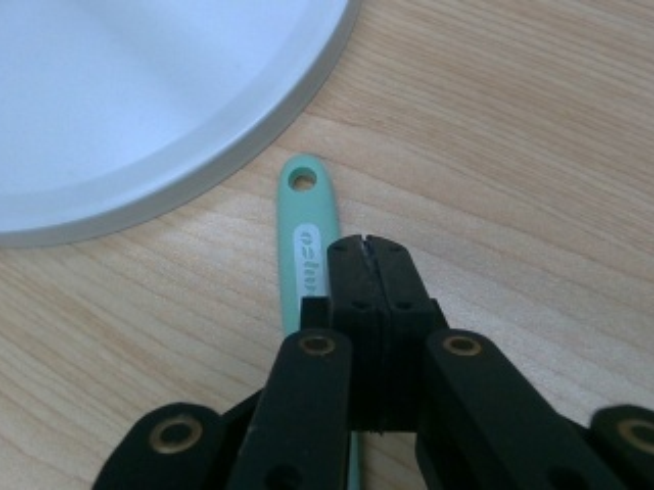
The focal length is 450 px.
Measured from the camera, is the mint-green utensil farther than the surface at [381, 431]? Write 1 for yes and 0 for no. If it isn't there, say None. 1
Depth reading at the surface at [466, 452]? It's about 57mm away.
